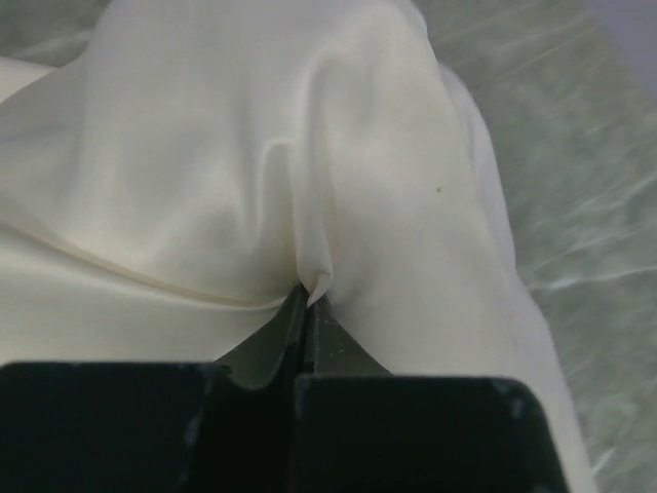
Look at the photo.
* **closer to viewer the surface at (66, 434) vs the pillowcase at (257, 154):** the surface at (66, 434)
* **the surface at (364, 273) distance from viewpoint:** 0.193 meters
* **depth at the surface at (461, 193):** 0.207 meters
* **the surface at (153, 58) z-depth:** 0.180 meters
* **depth reading for the surface at (520, 225):** 0.241 meters
